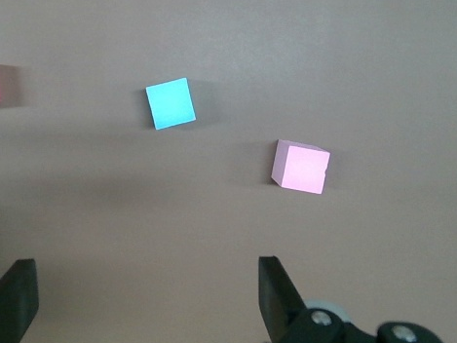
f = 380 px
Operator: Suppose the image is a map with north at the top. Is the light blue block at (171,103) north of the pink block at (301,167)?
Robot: Yes.
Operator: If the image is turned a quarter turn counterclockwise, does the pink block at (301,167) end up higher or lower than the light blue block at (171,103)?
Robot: Higher.
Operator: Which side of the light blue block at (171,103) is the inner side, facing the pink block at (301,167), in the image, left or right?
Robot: Right.
